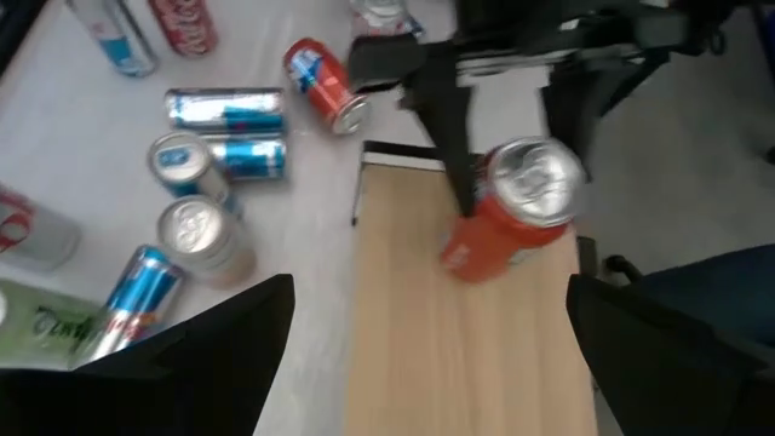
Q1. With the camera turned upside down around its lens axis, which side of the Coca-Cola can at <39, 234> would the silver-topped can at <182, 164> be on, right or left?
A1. left

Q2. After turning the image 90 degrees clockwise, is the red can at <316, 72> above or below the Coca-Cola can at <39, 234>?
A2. below

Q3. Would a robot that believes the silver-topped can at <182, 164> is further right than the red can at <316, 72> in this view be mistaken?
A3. yes

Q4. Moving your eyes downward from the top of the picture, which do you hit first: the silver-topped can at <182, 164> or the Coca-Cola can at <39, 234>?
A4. the silver-topped can

